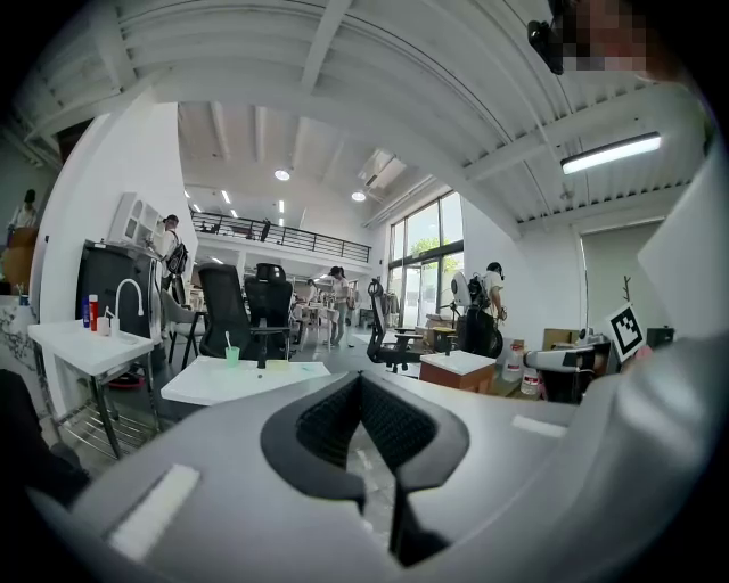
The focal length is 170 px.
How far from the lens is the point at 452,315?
385.7 cm

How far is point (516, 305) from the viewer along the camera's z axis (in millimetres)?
2561

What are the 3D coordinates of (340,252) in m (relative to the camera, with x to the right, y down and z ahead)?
(-0.911, -1.588, 7.296)

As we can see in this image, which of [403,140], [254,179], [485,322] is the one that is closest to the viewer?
[403,140]

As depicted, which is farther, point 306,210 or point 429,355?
point 306,210

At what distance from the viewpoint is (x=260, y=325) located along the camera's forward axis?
144.7 cm

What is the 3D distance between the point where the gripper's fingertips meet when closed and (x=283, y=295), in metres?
1.521

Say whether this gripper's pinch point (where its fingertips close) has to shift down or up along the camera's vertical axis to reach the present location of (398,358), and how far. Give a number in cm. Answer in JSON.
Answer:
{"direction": "down", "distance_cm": 55.7}

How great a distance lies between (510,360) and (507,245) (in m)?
2.219

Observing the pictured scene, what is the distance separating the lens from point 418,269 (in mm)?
5524

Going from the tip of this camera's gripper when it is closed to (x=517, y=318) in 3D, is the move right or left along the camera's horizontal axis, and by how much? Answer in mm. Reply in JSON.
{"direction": "right", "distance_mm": 2887}

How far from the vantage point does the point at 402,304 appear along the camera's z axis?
595.4 centimetres

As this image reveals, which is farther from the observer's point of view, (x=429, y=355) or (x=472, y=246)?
(x=472, y=246)

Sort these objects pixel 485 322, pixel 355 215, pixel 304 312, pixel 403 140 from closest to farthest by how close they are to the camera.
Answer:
pixel 403 140 < pixel 485 322 < pixel 304 312 < pixel 355 215

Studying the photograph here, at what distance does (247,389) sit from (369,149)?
657.7cm

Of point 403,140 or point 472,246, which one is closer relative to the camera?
point 403,140

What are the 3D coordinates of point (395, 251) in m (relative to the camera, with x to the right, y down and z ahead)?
(1.399, -1.526, 6.748)

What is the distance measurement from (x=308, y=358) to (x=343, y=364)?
53.6 centimetres

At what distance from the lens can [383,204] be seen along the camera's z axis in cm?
660.2

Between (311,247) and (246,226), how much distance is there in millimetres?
2698

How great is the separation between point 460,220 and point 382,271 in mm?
3471

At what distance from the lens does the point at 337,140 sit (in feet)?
15.085

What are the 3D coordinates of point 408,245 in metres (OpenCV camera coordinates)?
(1.740, -1.605, 6.096)

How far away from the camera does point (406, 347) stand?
1433mm

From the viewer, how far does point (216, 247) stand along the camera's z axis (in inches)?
189.17

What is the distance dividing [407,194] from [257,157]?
5713 mm

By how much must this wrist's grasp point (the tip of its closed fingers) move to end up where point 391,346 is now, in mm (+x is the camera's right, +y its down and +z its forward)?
(313, 565, 1650)
